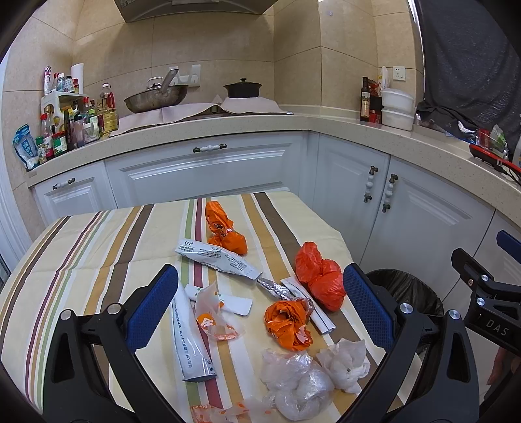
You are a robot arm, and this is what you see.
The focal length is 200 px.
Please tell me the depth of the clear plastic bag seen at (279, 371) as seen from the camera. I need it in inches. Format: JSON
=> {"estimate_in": 5.9}
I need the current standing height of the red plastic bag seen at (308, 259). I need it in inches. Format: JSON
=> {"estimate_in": 1.7}
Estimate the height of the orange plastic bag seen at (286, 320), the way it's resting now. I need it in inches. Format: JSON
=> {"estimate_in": 1.6}
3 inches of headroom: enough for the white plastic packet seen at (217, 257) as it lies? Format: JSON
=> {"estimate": true}
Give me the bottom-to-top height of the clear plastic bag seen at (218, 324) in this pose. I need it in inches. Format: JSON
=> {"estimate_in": 1.8}
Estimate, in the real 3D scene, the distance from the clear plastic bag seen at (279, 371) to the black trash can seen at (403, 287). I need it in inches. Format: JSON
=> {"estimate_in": 19.3}
